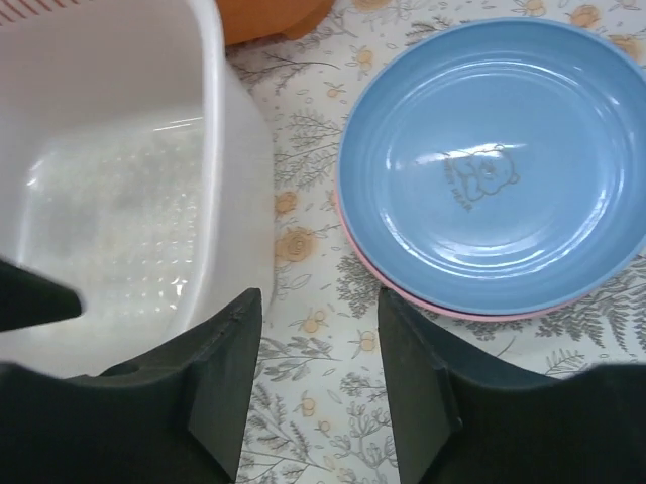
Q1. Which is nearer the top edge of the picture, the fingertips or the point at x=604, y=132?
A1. The point at x=604, y=132

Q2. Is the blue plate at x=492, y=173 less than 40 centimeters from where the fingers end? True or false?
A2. True

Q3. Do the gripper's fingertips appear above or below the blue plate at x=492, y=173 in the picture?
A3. Below

